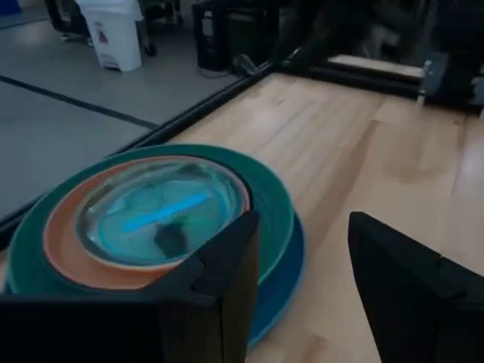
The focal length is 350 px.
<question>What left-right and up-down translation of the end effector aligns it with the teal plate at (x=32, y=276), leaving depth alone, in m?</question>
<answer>left by 0.209 meters, down by 0.121 meters</answer>
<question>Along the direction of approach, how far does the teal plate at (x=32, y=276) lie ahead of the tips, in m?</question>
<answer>0.138 meters</answer>
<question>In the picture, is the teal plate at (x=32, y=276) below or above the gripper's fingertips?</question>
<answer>below</answer>
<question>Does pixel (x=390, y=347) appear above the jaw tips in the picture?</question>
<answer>no</answer>
